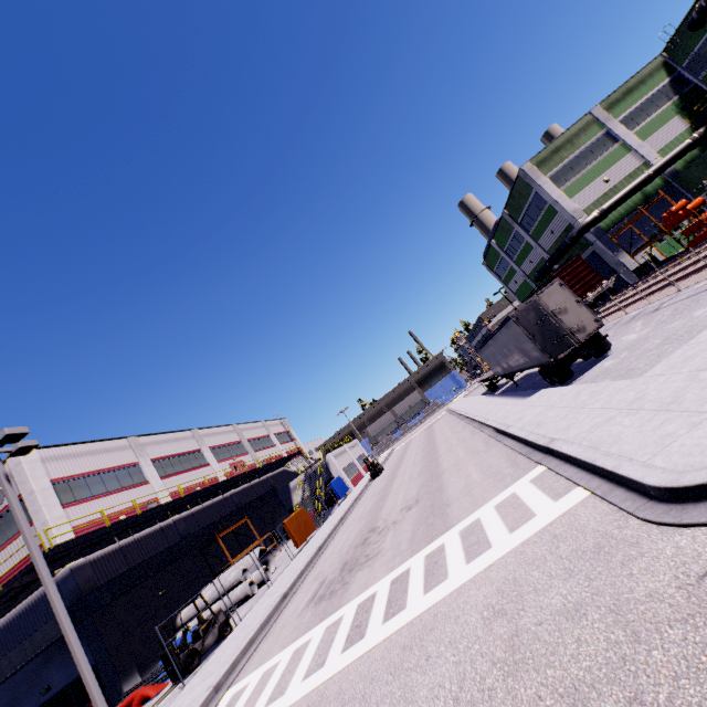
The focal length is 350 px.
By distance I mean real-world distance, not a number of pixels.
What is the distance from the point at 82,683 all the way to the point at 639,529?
27448mm

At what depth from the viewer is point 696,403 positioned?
5855 millimetres

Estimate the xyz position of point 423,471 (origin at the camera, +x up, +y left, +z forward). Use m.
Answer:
(-6.71, -4.00, 20.16)

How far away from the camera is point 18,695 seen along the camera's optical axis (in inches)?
757

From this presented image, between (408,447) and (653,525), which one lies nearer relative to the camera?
(653,525)

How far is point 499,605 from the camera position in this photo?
16.9 feet

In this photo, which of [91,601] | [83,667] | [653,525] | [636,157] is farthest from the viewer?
[636,157]

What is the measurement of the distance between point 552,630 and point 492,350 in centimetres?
2206

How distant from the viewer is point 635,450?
586 centimetres

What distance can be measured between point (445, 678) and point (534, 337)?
14128mm

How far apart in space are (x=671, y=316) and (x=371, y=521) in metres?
15.5

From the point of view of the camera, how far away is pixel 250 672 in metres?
9.90

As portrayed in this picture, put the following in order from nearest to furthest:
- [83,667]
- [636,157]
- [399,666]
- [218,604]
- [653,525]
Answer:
[653,525]
[399,666]
[83,667]
[218,604]
[636,157]

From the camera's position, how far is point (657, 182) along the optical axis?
3177 cm

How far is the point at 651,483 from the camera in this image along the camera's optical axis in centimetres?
477

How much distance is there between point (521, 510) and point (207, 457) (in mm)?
34654

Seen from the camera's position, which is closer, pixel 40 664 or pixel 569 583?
pixel 569 583

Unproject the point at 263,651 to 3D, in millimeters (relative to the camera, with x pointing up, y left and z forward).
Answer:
(-9073, 2744, 10773)

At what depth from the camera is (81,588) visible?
19141mm

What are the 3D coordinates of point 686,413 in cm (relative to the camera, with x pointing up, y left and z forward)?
(-99, -545, 579)

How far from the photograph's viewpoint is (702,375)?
664 centimetres

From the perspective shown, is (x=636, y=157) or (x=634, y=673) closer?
(x=634, y=673)

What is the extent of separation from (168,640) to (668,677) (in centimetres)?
1764
